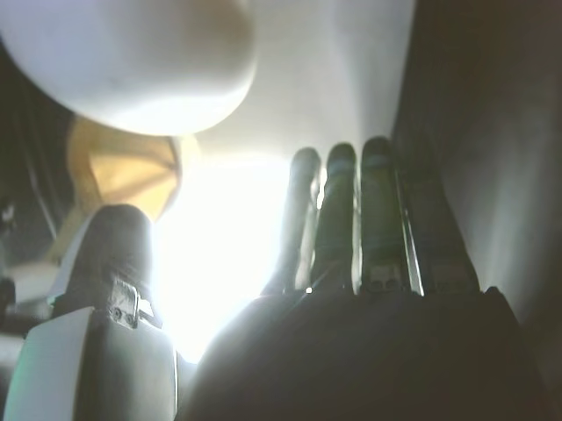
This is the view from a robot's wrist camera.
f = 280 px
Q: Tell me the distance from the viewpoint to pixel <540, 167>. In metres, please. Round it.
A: 0.36 m
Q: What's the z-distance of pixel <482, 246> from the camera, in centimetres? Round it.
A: 43 cm
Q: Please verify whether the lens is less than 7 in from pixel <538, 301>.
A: No
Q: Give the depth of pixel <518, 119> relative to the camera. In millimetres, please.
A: 353 mm
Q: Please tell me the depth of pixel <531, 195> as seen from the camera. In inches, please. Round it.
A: 15 in
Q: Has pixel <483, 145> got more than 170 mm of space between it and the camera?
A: Yes
